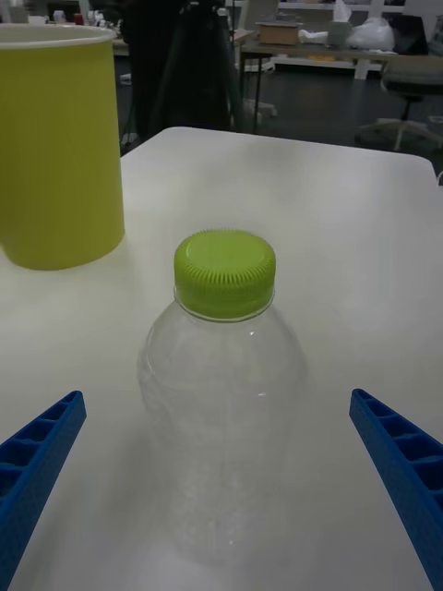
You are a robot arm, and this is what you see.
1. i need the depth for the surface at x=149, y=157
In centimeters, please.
74.0 centimeters.
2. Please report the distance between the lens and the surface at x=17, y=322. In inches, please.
14.6 inches.
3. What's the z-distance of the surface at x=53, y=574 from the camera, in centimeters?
21.4 centimeters.
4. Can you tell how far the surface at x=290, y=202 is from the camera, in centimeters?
59.0 centimeters.
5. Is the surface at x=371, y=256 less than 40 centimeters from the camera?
No.
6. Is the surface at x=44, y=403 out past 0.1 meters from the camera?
Yes.
